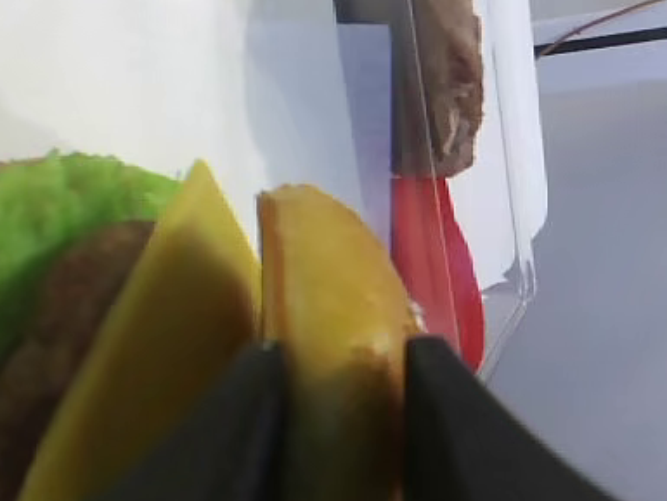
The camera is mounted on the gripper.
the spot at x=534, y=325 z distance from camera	194.7cm
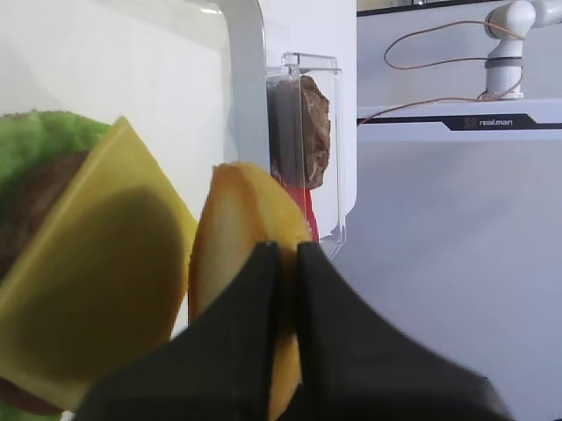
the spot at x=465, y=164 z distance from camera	176.7cm
